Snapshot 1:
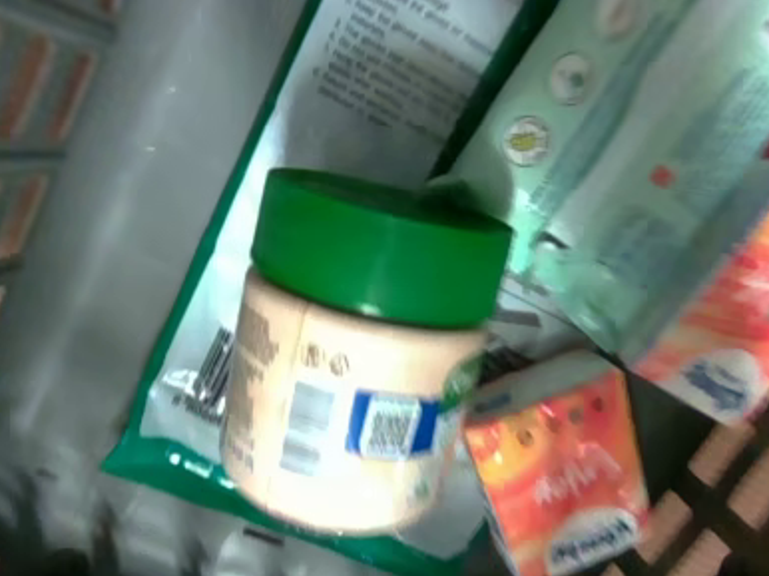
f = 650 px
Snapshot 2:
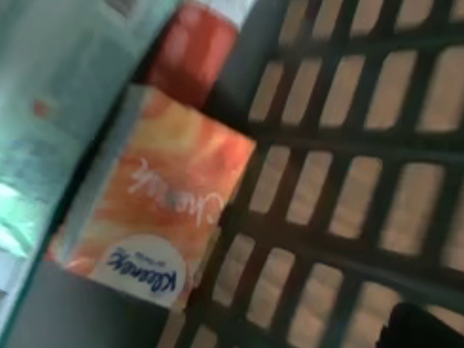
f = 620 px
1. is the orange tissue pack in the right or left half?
left
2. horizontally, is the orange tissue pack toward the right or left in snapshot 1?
right
